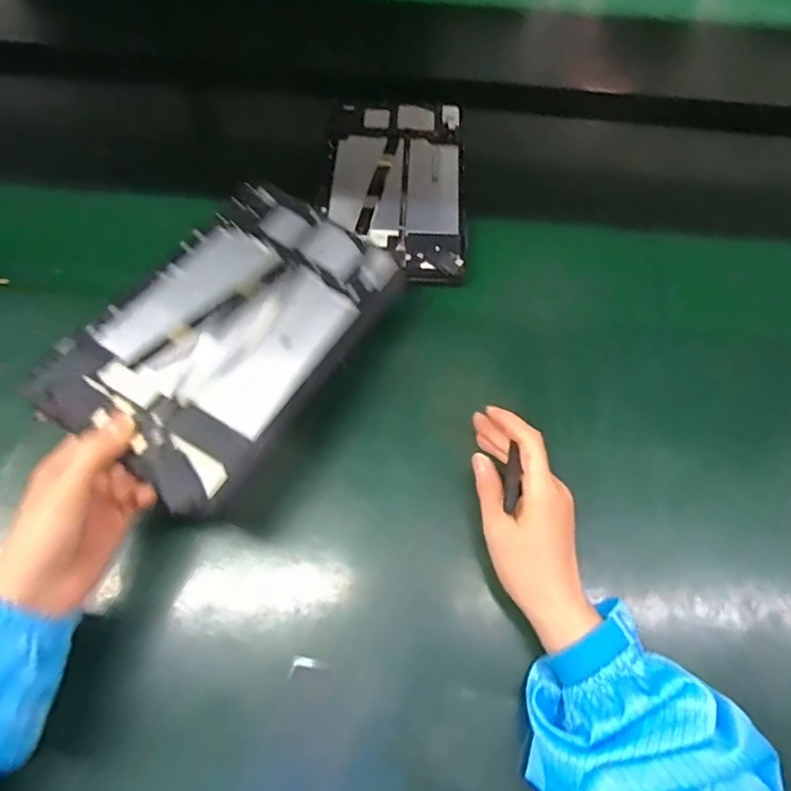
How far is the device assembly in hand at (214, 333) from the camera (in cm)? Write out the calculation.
Endpoints: (332, 219), (127, 465)
Physical size ~ 24.4 cm
Apparent size = sqrt((332 - 127)**2 + (465 - 219)**2) = 320 px
Focal length ~ 560 px
Distance from the camera = focal length * physical size / apparent size = 560 * 24.4 / 320 = 42.7 cm
